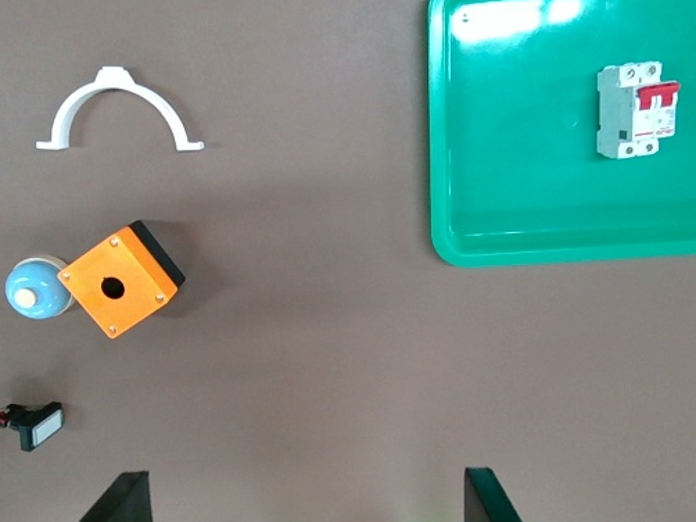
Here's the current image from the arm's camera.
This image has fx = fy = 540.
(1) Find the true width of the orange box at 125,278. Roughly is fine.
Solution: 9 centimetres
